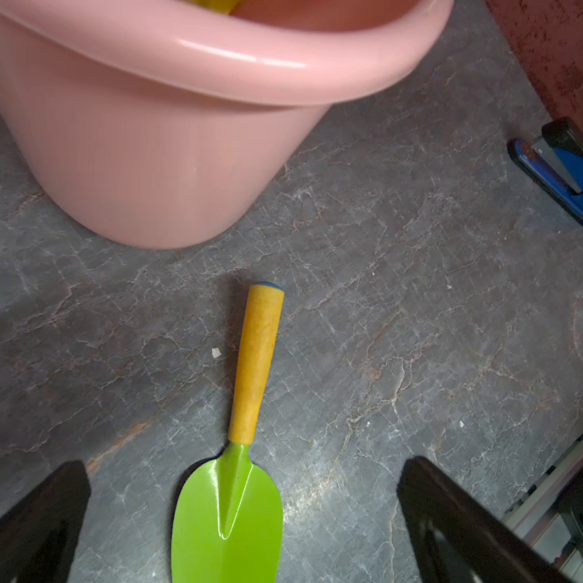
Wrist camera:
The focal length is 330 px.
**how should the end effector move to reach the bucket located at (144, 151), relative to itself
(Unit: millimetres) Don't use digits.**
thirty-eight millimetres left, seventy-five millimetres up, seventy-two millimetres forward

**Looking at the image, how far left or right of the fingertips is the green trowel located at (229, 520) in millimetres? Don't use digits.**
ten millimetres left

**My camera shows the green trowel located at (229, 520); should I move up or down in this frame to point straight at it?**
down

**How far does the TCP still need to travel forward to reach the level of the green trowel located at (229, 520) in millimetres? Don't use digits.**
sixty-three millimetres

